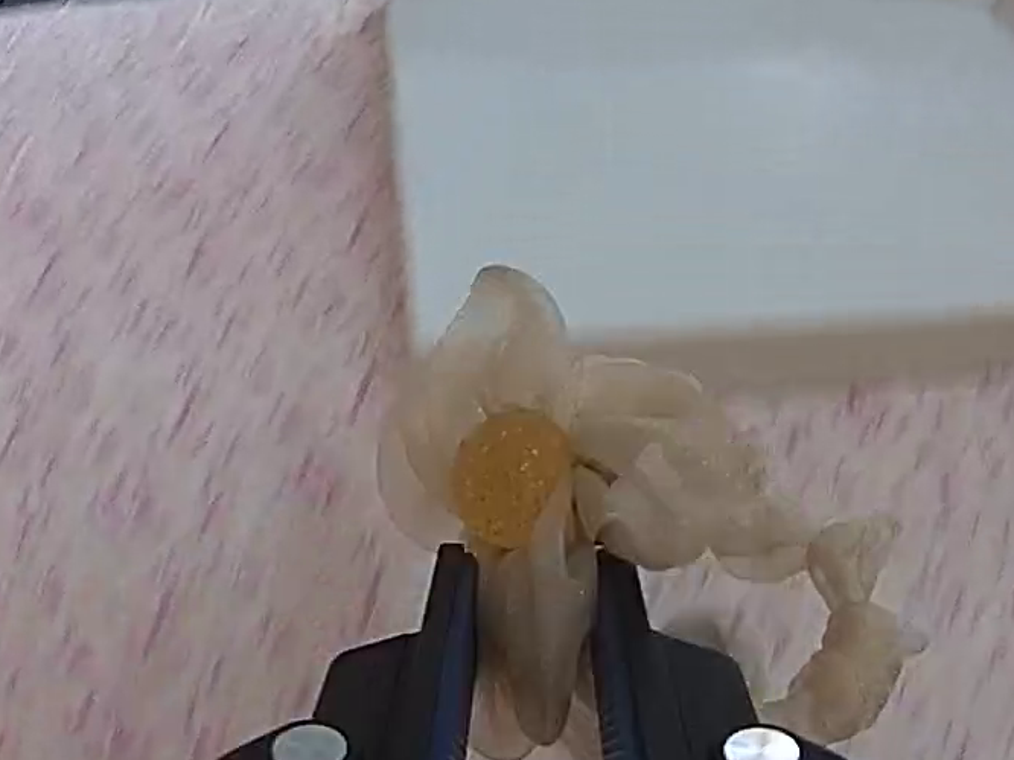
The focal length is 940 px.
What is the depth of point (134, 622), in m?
0.220
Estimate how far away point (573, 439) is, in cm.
12.0
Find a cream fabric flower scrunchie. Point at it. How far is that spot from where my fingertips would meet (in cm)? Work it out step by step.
Where the fingertips would meet: pixel (528, 589), depth ≈ 13.1 cm
Cream fabric flower scrunchie: pixel (518, 447), depth ≈ 11.7 cm
Forward = object depth - fingertip depth = 11.7 - 13.1 = -1.4 cm
Right of the fingertips ≈ -0.1 cm
Down from the fingertips ≈ -2.2 cm
Straight-line distance = √(forward² + right² + down²) = √((-1.4)² + (-0.1)² + (-2.2)²) = 2.6 cm
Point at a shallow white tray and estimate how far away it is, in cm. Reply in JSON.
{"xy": [763, 157], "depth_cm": 34.7}
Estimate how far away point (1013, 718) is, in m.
0.213
